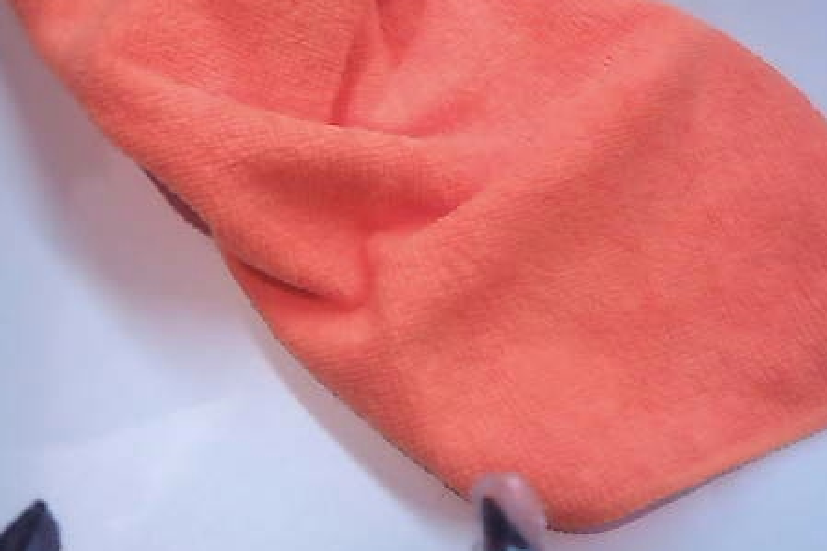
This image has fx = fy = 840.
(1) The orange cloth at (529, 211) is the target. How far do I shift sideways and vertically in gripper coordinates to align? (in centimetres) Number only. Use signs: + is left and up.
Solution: [-5.2, -3.5]
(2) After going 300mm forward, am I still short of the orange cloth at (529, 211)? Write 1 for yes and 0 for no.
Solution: 0
